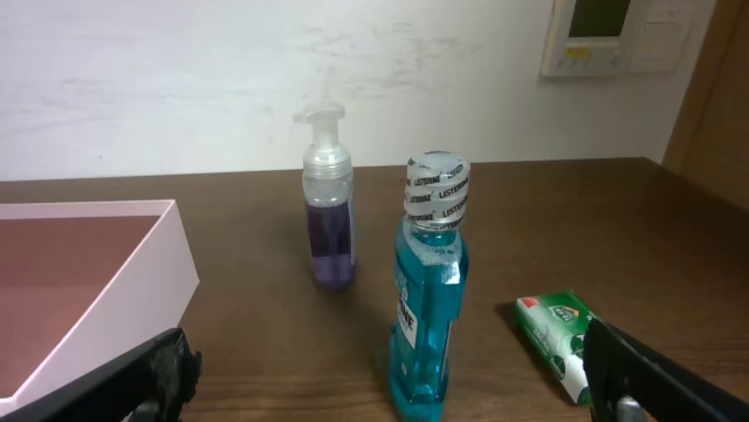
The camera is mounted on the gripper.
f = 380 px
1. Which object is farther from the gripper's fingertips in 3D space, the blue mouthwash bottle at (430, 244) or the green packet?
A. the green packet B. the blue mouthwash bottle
A.
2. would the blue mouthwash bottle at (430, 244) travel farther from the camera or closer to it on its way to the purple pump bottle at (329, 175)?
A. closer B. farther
B.
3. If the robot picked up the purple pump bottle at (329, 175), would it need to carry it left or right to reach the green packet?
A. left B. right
B.
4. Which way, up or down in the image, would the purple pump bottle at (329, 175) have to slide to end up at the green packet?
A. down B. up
A.
